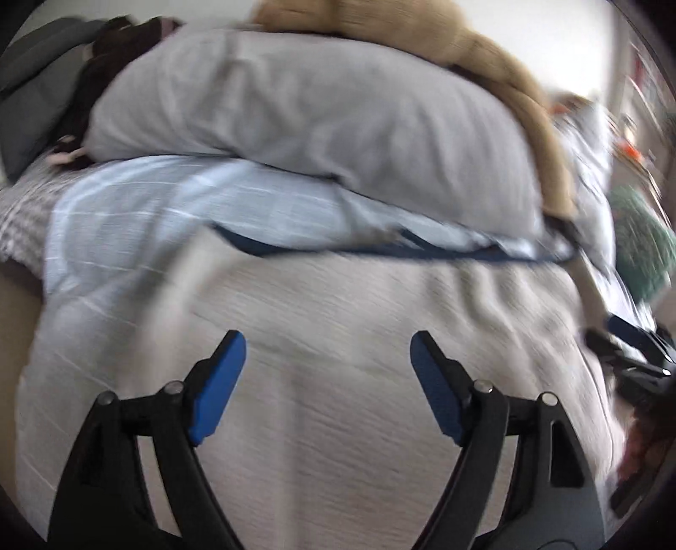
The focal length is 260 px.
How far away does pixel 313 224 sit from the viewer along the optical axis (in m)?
0.29

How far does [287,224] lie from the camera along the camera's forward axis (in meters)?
0.28

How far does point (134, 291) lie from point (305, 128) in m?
0.26

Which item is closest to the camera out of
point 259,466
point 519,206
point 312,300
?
point 259,466

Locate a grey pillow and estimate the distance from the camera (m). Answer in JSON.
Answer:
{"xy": [304, 106], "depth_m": 0.262}

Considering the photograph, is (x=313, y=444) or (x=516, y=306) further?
(x=516, y=306)

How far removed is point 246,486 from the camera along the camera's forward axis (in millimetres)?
116

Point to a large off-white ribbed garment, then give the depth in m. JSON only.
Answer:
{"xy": [338, 339], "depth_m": 0.196}

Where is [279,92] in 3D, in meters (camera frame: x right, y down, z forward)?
(-0.057, -0.212, 0.257)

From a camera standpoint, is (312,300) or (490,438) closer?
(490,438)

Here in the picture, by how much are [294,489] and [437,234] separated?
0.30m

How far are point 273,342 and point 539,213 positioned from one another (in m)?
0.38

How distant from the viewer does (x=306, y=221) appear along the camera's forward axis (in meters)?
0.29

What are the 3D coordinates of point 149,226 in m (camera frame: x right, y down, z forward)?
(-0.204, -0.050, 0.247)

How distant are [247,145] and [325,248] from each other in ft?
0.60

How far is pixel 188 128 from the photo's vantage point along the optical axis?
0.967ft

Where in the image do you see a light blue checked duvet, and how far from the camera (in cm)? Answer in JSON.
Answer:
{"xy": [148, 203], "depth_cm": 26.5}

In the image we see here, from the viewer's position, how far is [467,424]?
60mm

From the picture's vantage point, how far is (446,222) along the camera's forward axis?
296mm

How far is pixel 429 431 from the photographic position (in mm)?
152
